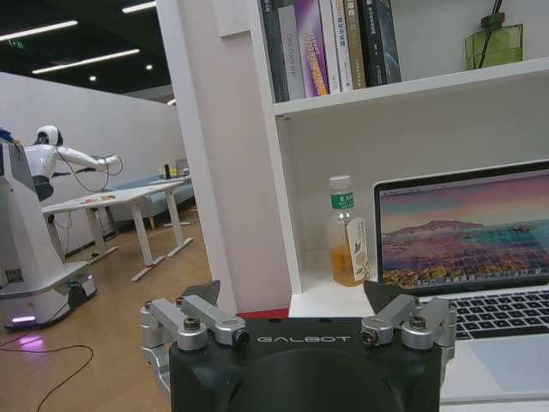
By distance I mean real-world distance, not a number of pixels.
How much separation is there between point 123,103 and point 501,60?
583.1 centimetres

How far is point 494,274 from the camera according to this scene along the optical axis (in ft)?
1.624

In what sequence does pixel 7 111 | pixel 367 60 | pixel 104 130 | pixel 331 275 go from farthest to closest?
pixel 104 130 → pixel 7 111 → pixel 331 275 → pixel 367 60

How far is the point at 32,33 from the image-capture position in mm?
5682

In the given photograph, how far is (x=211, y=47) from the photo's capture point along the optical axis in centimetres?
76.5

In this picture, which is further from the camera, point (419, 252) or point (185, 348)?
point (419, 252)

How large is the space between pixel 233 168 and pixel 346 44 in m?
0.387

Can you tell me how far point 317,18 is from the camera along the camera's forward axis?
56.7 centimetres

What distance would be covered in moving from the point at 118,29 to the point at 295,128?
250.75 inches

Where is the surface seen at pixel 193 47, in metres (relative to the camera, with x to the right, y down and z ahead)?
(-0.191, -0.373, 0.770)

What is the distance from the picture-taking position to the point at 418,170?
0.765 meters

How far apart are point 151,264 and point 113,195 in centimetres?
79.2

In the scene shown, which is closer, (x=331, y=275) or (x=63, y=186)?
(x=331, y=275)

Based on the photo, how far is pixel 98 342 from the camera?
6.569 ft

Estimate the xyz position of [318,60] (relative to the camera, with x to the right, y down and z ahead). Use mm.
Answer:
(73, -259, 582)

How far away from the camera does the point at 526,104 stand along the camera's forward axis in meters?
0.710

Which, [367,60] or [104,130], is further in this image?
[104,130]

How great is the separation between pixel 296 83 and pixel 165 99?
6.374m

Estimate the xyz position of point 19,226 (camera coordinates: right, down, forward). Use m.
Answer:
(-1.703, 0.110, 2.202)

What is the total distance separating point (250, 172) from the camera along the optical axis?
81.8 centimetres

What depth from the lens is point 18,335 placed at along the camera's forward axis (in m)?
2.268

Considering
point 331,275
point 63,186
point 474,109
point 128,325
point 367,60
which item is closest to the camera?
point 367,60

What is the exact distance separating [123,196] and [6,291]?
1187 mm
